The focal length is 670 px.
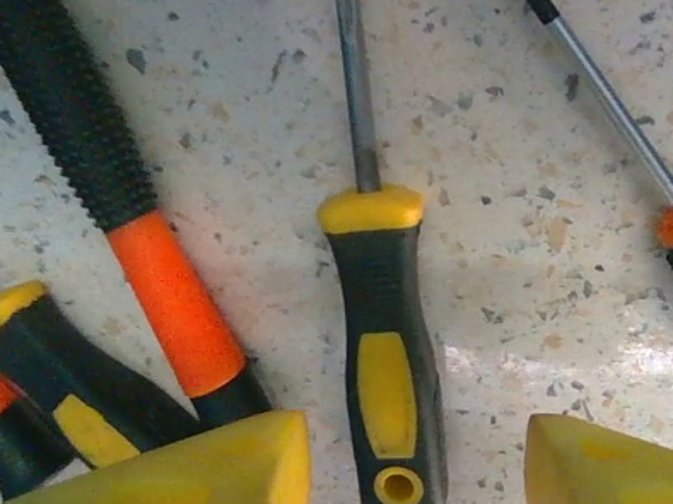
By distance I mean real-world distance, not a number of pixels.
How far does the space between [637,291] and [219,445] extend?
72 mm

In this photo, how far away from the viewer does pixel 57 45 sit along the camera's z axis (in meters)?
0.107

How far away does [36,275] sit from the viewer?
5.26 inches

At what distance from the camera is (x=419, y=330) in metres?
0.109

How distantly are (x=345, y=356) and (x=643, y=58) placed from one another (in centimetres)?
6.7

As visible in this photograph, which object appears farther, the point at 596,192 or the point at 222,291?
the point at 222,291

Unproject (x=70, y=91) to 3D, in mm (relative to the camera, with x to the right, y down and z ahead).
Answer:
(-42, -26, 108)

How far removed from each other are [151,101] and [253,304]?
0.040 m

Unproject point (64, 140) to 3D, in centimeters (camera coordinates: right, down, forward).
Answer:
(-4.3, -1.8, 11.0)

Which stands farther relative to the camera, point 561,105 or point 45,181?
point 45,181

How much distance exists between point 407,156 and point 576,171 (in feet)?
0.091

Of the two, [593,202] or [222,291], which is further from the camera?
[222,291]

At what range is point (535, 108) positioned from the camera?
103 mm

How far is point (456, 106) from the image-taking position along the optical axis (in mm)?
105

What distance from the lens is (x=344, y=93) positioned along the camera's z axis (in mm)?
109

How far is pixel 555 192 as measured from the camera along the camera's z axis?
0.106 m

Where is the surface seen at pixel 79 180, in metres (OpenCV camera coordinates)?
(-0.042, -0.012, 0.112)

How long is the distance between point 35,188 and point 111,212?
0.024m

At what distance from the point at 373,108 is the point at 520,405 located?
2.35 inches

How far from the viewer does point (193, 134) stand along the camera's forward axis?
0.384 feet

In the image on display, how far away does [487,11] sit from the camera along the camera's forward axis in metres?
0.100
